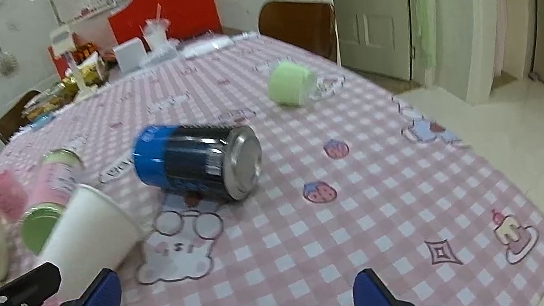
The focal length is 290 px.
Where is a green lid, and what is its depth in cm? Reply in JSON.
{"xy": [38, 222], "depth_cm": 22.8}
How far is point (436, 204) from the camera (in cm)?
20.2
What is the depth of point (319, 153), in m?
0.289
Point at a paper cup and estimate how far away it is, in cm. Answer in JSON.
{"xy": [94, 237], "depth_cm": 19.9}
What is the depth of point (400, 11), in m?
1.570
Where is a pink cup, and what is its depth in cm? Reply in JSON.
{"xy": [4, 192], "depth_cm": 31.5}
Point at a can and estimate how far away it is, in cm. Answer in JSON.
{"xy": [209, 160], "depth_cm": 22.9}
